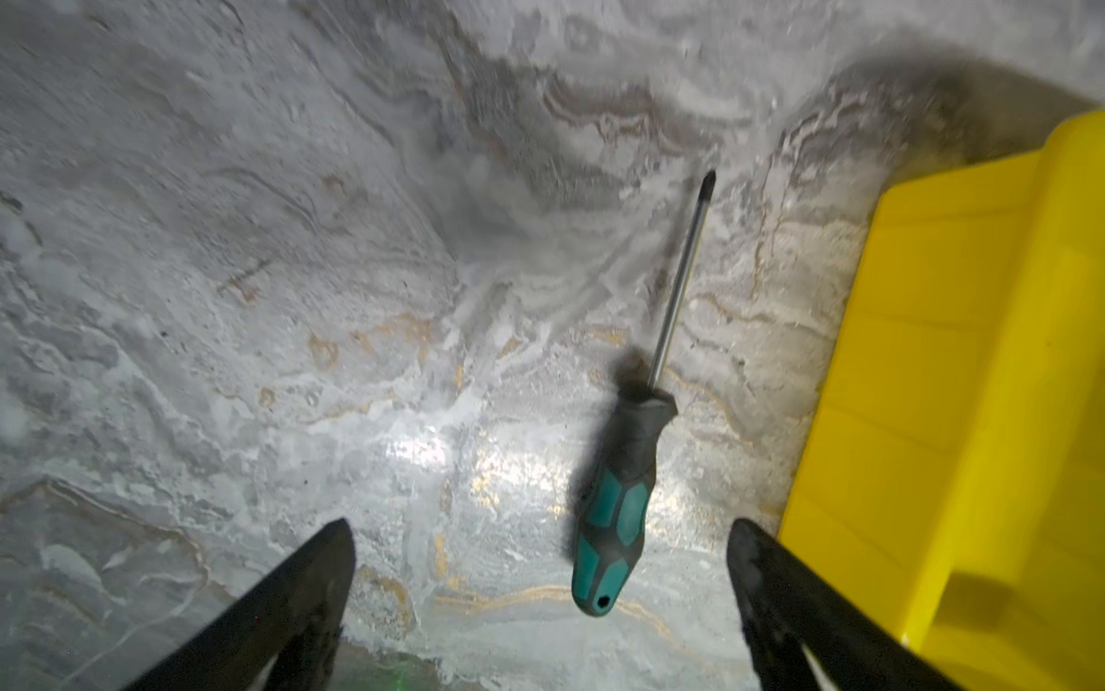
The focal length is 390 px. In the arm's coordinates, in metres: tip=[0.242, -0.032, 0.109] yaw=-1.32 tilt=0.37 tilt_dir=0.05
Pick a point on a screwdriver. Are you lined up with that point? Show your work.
Screwdriver: at (612, 516)
Going straight down, the gripper lands at: (527, 418)
Gap right in the picture ≈ 0.036 m
Gap up in the picture ≈ -0.036 m
Picture right, in the arm's axes = (cos(yaw), sin(yaw)) = (cos(-1.32), sin(-1.32)) = (0.248, -0.969)
Picture up, in the arm's axes = (-sin(yaw), cos(yaw)) = (0.969, 0.248)
Move = gap right * picture right + gap up * picture up = 0.036 * (0.248, -0.969) + (-0.036) * (0.969, 0.248) = (-0.026, -0.044) m
Goal = tip + move = (0.242, -0.032) + (-0.026, -0.044) = (0.216, -0.076) m
Length of the move = sqrt((-0.026)^2 + (-0.044)^2) = 0.051 m
Lined up (within 0.02 m)? 0.051 >= 0.02, so no
